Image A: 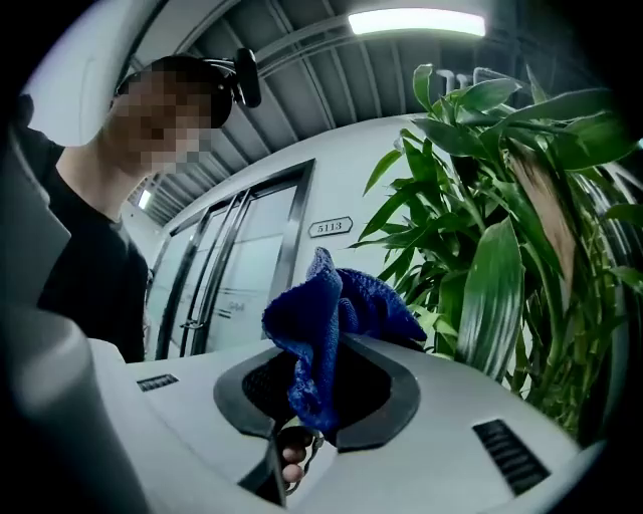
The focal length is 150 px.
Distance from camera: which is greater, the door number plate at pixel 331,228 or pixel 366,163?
pixel 366,163

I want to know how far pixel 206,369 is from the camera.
50 millimetres

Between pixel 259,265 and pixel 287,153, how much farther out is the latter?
634 millimetres

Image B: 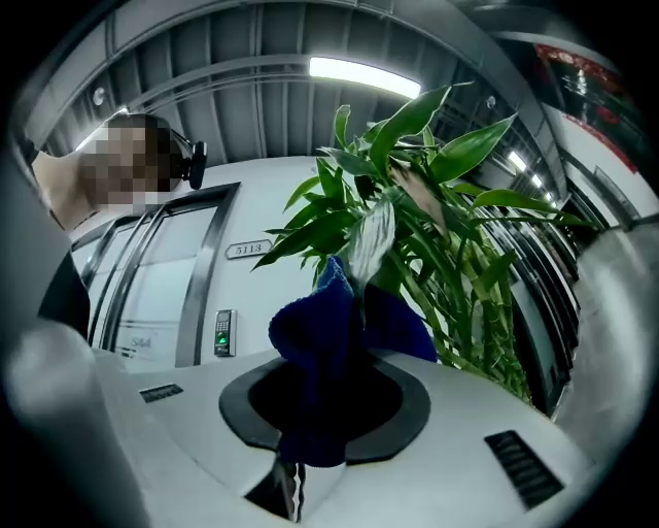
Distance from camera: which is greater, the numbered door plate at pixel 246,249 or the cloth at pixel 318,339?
the numbered door plate

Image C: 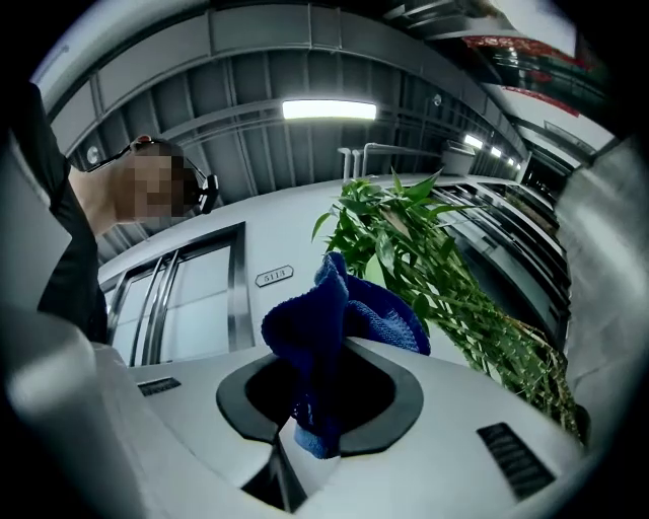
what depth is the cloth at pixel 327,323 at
79 millimetres

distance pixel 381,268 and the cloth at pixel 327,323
295 millimetres

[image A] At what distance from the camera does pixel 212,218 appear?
1881 millimetres

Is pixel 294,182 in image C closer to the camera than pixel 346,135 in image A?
no

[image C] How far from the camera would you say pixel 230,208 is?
1820 millimetres

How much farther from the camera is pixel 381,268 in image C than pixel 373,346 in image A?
264 millimetres

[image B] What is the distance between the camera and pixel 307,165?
1547 millimetres

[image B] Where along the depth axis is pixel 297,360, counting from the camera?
75 millimetres

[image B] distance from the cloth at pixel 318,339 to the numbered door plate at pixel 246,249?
858 millimetres

